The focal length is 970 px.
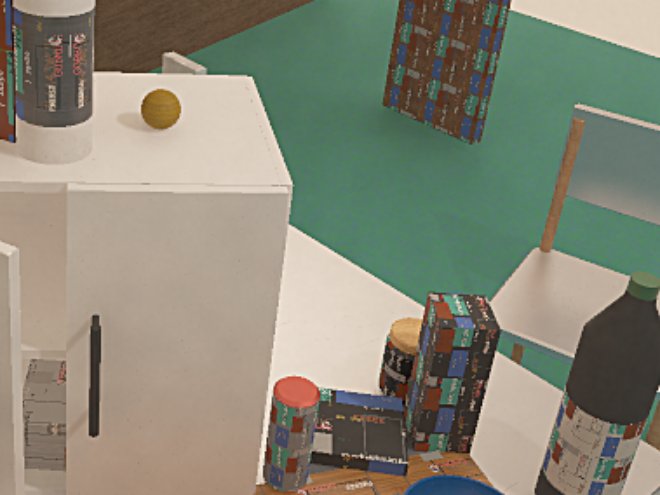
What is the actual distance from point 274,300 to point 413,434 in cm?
35.6

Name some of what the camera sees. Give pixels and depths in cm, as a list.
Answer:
- bottle (605, 408): 110.6 cm
- ball (161, 108): 98.8 cm

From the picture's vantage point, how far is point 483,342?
46.42 inches

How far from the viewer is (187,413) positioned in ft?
3.438

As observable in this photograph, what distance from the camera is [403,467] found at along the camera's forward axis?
120.6 cm

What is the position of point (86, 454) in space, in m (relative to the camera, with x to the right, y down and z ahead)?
(-0.264, 0.224, 1.049)

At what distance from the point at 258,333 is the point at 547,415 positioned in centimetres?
51.3

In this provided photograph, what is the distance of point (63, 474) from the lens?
1109mm

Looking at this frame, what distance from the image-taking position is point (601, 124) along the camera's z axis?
2371mm

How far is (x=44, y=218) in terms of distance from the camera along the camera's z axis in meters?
1.206

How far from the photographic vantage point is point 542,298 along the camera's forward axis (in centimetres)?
237.0

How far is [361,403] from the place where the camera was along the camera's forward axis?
4.214ft

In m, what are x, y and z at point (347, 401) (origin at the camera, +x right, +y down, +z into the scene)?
(0.019, 0.196, 1.283)

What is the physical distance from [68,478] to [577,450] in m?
0.561

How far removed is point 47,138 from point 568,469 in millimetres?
685
